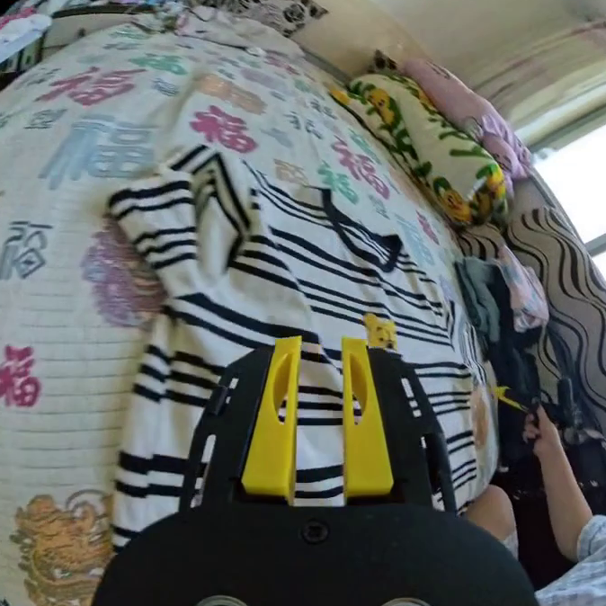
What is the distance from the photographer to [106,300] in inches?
6.59

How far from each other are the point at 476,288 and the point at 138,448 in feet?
2.651

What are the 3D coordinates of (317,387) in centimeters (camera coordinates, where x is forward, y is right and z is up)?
(23.4, 1.4, -8.1)

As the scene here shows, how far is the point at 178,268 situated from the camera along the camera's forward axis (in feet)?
0.683

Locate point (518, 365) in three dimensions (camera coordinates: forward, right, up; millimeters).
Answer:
(489, 561, -148)

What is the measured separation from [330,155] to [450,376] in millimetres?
508

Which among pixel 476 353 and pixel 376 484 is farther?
pixel 476 353

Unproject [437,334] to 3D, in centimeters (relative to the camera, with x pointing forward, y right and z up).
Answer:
(41.6, 24.6, -5.3)

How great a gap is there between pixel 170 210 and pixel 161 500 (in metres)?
0.247

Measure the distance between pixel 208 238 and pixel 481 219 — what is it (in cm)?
116.3

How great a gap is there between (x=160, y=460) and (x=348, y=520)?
16.2 cm

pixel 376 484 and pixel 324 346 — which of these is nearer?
pixel 376 484

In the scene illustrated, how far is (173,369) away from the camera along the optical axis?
0.576 feet

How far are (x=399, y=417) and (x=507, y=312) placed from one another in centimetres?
73.8

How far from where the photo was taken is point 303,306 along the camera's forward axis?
0.259m

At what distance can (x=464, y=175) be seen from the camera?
0.718 meters

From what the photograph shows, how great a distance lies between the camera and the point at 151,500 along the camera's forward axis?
122 millimetres

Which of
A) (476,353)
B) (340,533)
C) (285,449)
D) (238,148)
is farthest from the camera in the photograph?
(476,353)

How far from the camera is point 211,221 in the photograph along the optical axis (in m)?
0.239

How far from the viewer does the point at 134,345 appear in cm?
16.8

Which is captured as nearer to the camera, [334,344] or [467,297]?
[334,344]

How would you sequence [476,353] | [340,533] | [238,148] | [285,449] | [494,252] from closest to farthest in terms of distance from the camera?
[340,533]
[285,449]
[238,148]
[476,353]
[494,252]

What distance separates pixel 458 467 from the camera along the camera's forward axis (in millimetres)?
309
